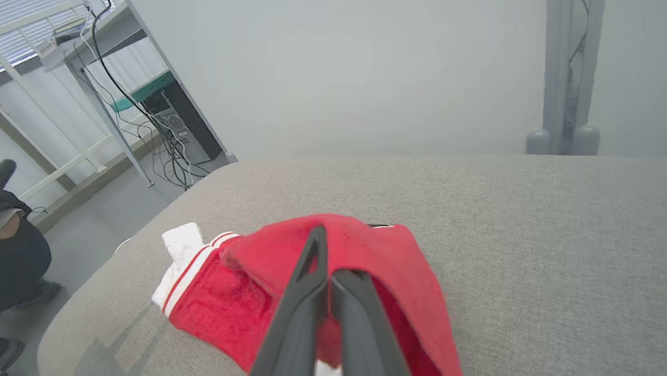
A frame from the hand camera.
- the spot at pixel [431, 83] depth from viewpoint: 63.3 centimeters
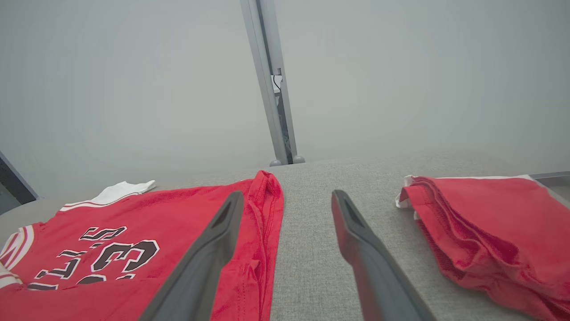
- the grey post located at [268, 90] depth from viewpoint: 61.3 centimeters
